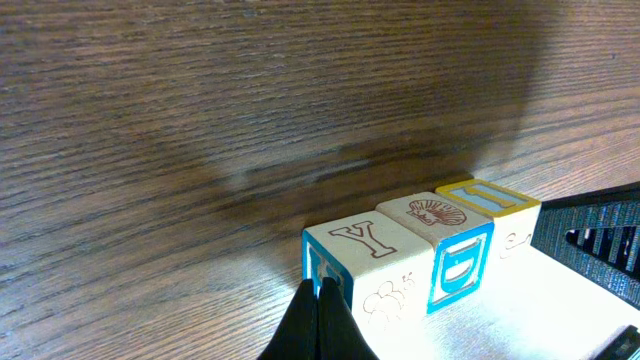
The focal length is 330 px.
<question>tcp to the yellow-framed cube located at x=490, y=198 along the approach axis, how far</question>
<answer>Around 4.1cm.</answer>
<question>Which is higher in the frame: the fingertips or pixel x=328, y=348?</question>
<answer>The fingertips.</answer>
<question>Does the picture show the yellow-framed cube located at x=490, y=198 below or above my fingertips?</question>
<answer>Above.</answer>
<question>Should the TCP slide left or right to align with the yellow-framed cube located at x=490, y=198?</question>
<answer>Right.</answer>
